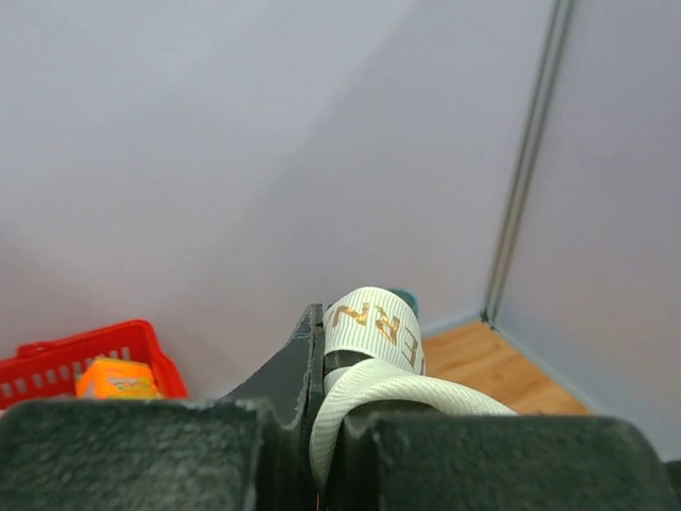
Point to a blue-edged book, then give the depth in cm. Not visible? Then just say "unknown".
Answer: unknown
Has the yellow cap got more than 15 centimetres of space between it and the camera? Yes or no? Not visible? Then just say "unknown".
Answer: unknown
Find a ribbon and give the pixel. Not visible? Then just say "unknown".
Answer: (378, 325)
